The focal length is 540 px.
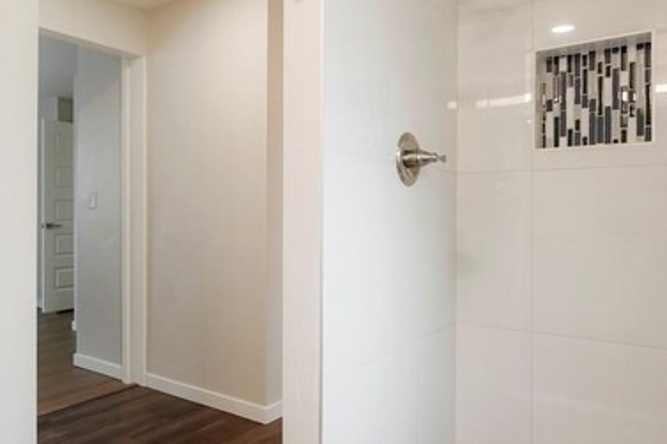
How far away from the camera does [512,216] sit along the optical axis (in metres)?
2.05

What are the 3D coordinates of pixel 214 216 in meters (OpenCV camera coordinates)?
(-0.67, -0.03, 2.98)

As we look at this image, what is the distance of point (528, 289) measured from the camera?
79.8 inches

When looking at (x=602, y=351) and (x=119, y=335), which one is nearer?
(x=602, y=351)

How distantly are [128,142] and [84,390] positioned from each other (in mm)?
1557

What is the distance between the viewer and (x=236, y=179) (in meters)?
2.88

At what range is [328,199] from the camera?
141 centimetres

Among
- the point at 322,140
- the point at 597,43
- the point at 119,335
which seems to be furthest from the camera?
the point at 119,335

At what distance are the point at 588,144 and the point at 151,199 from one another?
2458 mm

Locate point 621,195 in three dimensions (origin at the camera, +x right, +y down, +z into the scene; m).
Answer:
(0.97, -0.09, 1.85)

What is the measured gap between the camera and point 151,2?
10.4 feet

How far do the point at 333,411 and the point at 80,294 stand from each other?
291 centimetres

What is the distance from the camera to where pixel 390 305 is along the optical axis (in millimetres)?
1706

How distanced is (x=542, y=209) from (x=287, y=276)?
3.48 ft

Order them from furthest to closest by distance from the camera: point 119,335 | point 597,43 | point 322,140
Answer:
point 119,335 → point 597,43 → point 322,140

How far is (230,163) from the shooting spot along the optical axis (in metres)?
2.89

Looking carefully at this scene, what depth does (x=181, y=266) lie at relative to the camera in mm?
3149

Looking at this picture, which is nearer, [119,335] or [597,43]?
[597,43]

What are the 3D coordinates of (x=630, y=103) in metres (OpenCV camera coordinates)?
(1.00, -0.40, 1.86)

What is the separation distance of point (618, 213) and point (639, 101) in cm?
38

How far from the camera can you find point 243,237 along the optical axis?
2.86 meters

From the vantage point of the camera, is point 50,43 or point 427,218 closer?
point 427,218

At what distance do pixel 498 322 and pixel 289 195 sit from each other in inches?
43.0
